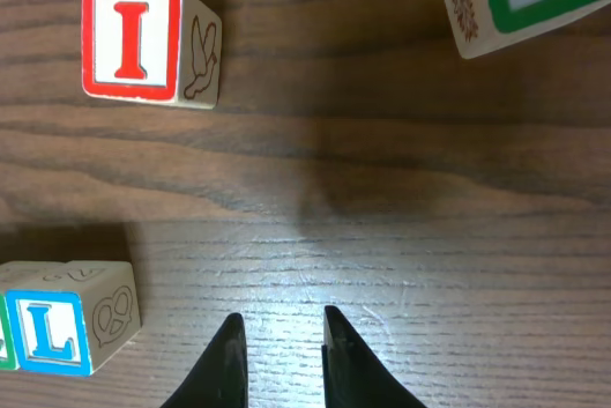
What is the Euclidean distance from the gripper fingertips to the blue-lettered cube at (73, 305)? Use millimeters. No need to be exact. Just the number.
70
